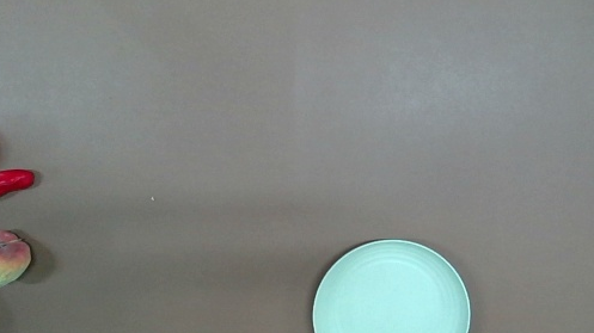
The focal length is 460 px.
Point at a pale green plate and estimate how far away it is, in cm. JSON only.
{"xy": [391, 310], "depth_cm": 66.7}
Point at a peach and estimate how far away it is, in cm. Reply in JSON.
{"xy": [0, 253], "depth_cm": 62.0}
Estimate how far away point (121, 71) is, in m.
0.640
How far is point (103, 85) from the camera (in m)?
0.642
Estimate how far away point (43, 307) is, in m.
0.674
